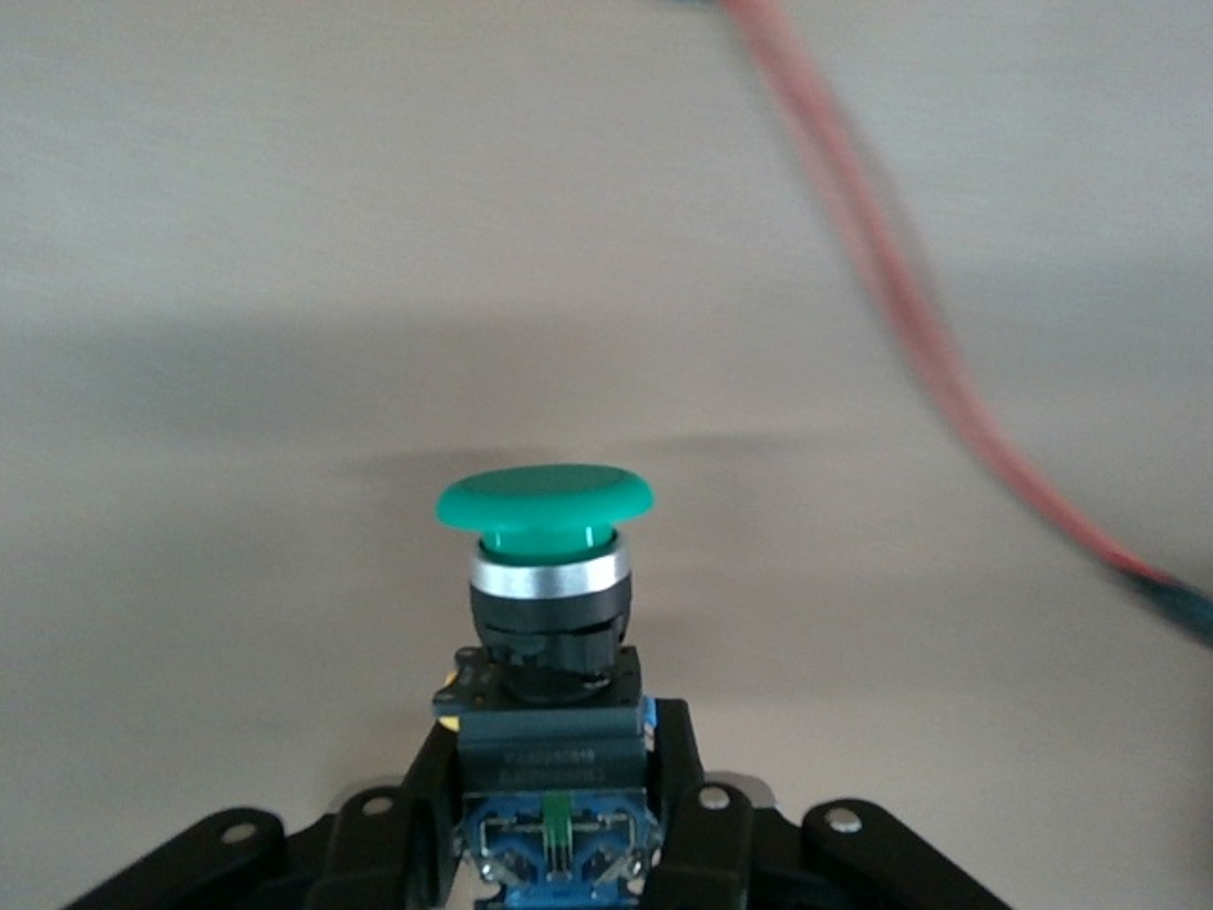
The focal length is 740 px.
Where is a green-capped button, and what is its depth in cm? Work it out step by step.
Location: (541, 512)
Edges: (436, 514), (639, 514)
Size in pixels = 639 - 436 = 203 px
Real size ~ 3.4 cm
Depth = focal length * real size / size in pixels = 740 * 3.4 / 203 = 12.4 cm
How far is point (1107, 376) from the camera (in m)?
0.19
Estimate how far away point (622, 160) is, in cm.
17.3
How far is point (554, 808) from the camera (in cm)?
12.4
